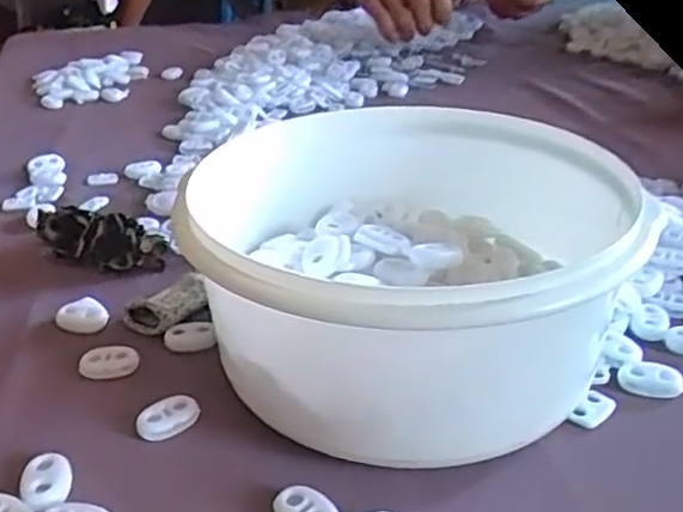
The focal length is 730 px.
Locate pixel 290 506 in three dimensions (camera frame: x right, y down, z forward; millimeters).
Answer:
(-16, 77, 222)

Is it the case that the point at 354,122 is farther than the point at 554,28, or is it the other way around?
the point at 554,28

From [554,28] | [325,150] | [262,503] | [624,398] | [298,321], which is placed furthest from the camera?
[554,28]

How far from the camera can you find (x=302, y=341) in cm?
20.6

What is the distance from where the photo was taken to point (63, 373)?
0.952ft

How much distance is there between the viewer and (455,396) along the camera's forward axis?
210 mm

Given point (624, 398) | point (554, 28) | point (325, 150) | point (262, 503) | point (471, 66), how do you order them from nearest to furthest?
point (262, 503) < point (624, 398) < point (325, 150) < point (471, 66) < point (554, 28)

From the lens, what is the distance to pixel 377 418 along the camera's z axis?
0.706 feet

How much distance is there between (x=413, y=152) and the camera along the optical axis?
1.068 ft

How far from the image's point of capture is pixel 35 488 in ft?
0.755

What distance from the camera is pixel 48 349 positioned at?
0.303 metres

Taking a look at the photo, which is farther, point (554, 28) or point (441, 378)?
point (554, 28)

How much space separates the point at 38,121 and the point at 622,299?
0.497m

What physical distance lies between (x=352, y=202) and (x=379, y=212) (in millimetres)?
13

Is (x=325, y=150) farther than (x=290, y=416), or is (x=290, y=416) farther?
(x=325, y=150)

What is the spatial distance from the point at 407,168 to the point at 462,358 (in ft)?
0.469

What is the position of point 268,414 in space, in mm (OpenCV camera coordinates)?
(-25, 54, 248)

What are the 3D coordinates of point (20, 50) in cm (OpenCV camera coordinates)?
(-33.0, -21.1, 74.6)

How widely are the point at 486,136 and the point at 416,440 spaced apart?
0.486 feet

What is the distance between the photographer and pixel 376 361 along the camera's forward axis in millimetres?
201

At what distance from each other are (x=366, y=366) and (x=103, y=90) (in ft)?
1.618

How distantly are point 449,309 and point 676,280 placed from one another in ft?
0.578

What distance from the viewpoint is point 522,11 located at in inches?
28.04
